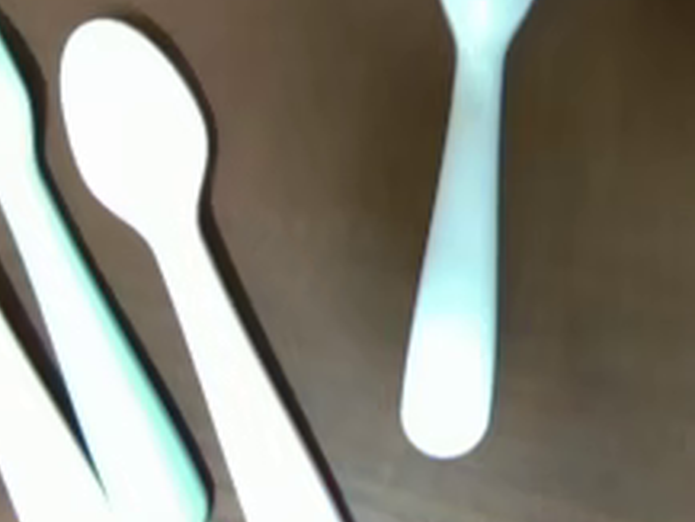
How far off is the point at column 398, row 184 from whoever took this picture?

271 millimeters

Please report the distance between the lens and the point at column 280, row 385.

269 millimeters

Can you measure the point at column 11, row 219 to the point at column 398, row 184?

98 millimeters

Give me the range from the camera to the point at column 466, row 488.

261 millimeters

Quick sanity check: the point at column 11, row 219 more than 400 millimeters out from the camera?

No

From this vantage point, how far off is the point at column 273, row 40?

280 millimeters

